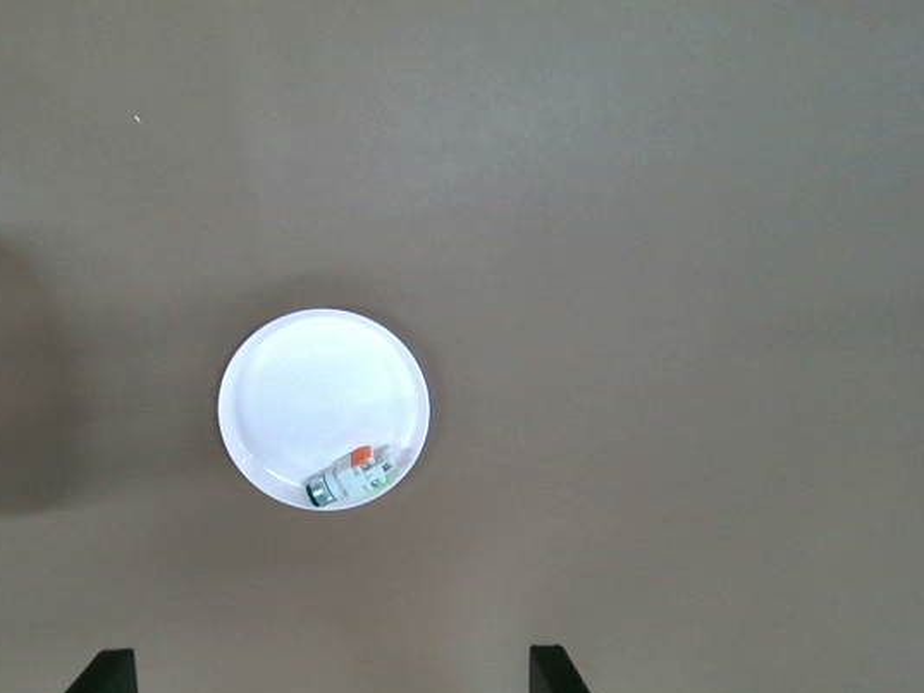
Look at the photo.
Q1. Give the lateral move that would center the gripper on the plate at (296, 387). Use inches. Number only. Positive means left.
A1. +2.2

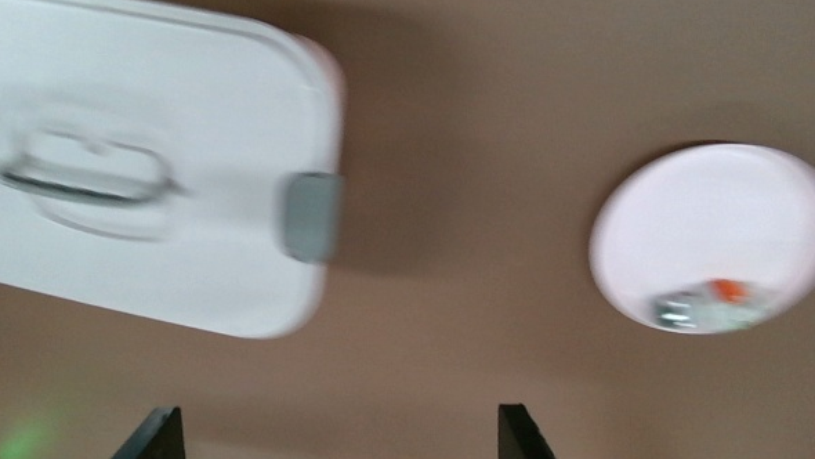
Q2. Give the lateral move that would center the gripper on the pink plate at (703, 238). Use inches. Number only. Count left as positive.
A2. -12.1

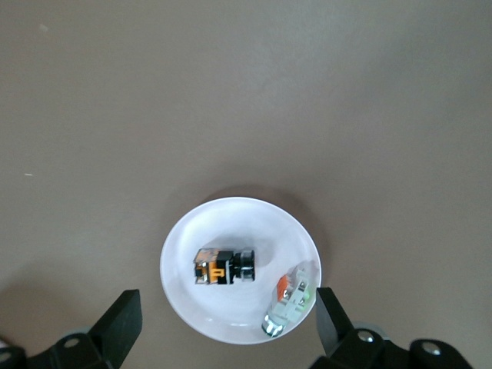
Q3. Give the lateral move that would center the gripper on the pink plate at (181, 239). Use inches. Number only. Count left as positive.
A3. +2.6

